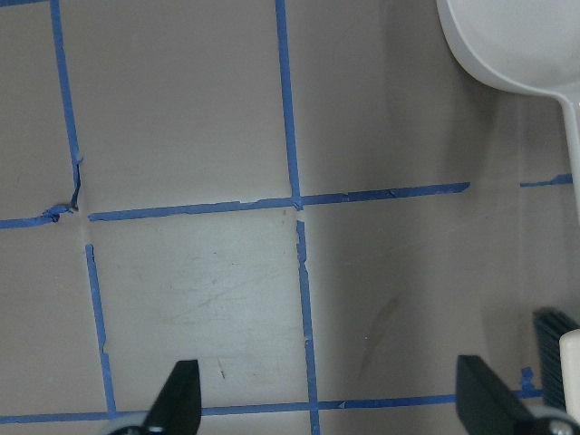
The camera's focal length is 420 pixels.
Where is the white dustpan at <518, 45> relative to my fingertips, in my own frame? In cm, please. Right 21.7 centimetres, then up 20.4 centimetres, then forward 28.5 centimetres
